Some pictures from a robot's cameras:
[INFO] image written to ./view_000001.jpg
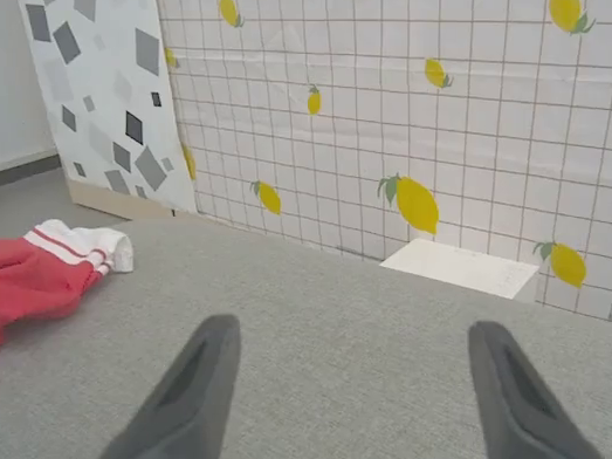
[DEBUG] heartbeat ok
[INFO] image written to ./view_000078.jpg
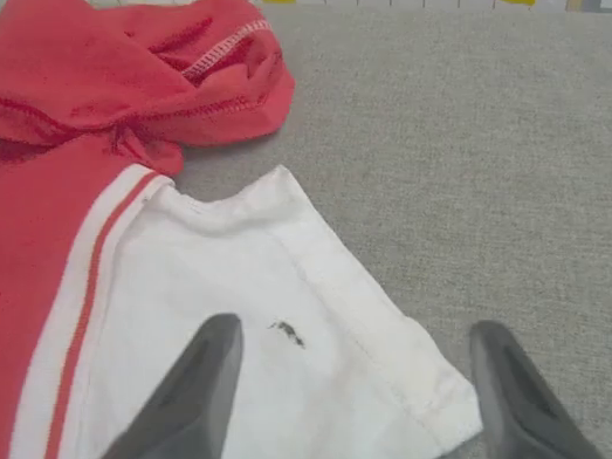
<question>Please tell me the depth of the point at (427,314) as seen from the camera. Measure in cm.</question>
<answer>18.2</answer>
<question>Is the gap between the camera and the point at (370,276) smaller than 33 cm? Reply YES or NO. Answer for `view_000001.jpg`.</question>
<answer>NO</answer>
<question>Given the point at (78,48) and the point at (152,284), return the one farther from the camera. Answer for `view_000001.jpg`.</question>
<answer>point at (78,48)</answer>
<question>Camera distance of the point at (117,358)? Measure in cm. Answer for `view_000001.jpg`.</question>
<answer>33.0</answer>
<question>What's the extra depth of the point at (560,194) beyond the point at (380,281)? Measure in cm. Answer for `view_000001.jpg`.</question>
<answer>38.6</answer>
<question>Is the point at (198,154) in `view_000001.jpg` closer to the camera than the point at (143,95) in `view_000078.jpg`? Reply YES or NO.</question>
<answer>NO</answer>
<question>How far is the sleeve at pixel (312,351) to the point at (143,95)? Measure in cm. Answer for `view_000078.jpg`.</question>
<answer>13.6</answer>
